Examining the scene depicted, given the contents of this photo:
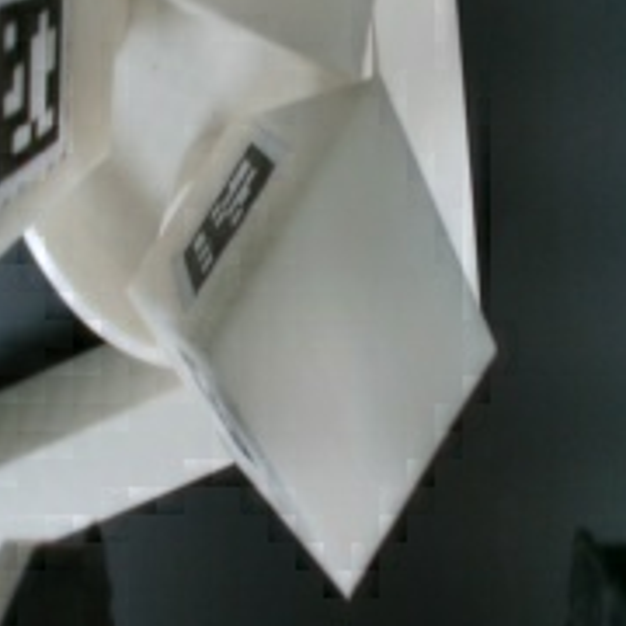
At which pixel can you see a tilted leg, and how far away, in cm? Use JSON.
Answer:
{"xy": [342, 321], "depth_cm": 8.4}

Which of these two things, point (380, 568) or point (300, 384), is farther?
point (380, 568)

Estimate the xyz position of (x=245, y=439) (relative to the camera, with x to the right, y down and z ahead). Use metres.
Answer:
(-0.011, 0.012, 0.090)

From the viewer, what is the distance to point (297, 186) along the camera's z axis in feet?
0.275

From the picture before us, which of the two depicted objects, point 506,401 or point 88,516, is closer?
point 88,516

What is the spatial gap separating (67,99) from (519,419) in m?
0.172

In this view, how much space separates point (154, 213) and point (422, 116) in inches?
3.23

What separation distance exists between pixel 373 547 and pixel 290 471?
0.056ft

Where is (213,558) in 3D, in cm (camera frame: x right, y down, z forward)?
(-4.1, 5.7, 22.8)

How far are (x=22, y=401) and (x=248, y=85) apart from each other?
0.105 metres

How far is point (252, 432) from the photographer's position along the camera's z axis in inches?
3.28

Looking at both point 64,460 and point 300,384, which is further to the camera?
point 64,460

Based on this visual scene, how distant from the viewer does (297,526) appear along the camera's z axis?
0.308 feet

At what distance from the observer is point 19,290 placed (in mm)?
190

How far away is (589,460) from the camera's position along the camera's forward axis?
0.223 metres

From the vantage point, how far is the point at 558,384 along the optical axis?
21.2 cm

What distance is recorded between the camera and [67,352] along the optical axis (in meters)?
0.198

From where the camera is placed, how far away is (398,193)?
84mm
